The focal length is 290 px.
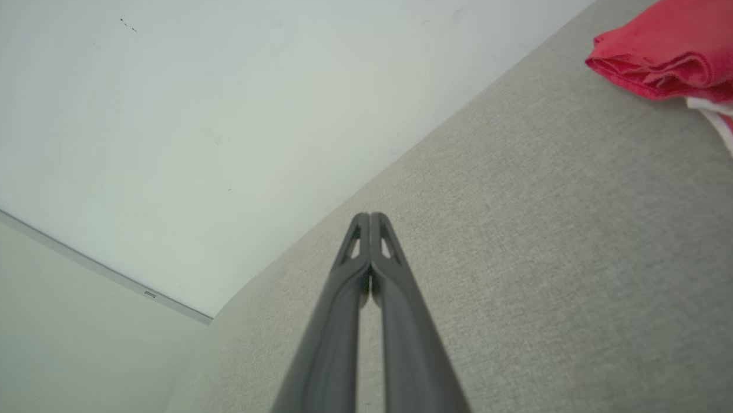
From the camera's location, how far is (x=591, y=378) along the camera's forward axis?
132 millimetres

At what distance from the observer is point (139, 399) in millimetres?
949

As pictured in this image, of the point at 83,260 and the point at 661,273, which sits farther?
the point at 83,260

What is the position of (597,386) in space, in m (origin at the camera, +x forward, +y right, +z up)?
(0.129, 0.109, -0.085)

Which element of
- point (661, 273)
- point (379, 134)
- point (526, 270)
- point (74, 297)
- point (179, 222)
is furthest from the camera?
point (74, 297)

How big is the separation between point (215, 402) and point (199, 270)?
2.219 ft

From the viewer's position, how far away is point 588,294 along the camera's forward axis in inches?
5.95

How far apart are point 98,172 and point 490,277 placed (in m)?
0.988

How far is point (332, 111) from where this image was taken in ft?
2.028

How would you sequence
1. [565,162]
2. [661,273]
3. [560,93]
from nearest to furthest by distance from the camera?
[661,273] → [565,162] → [560,93]

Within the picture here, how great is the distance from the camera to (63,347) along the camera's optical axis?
2.756ft

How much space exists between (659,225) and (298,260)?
44.4cm

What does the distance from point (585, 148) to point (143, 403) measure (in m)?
1.393

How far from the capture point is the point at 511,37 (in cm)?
51.7

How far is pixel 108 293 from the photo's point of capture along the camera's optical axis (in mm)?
960

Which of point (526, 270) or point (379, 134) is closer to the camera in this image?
point (526, 270)

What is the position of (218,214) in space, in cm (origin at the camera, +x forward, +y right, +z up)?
(80.7, -41.9, -2.2)

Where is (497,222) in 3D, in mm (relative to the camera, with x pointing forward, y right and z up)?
(220, 101, -12)

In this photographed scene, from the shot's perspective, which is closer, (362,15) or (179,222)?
(362,15)

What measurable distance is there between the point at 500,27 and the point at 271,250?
0.800 meters

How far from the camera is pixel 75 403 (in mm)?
846

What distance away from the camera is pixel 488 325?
0.179 m

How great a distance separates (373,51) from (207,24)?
324 millimetres
